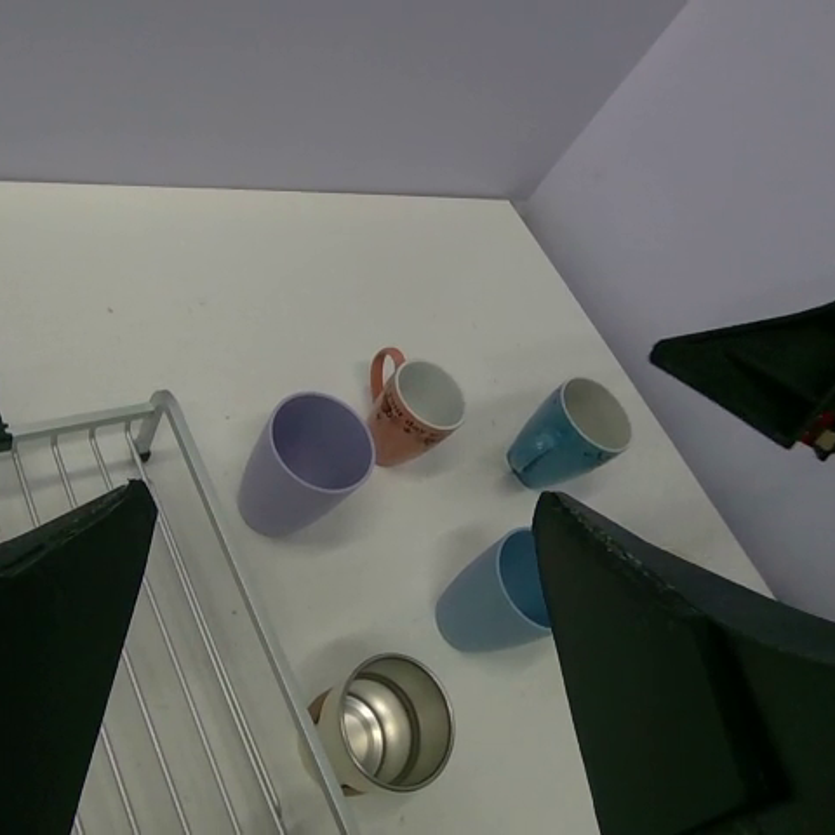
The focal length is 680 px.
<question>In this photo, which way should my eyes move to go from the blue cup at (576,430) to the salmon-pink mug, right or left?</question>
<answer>left</answer>
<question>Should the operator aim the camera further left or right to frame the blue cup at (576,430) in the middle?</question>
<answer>right</answer>
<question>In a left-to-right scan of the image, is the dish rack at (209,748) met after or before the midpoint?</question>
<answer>before</answer>
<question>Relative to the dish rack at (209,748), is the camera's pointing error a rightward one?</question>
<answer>yes</answer>
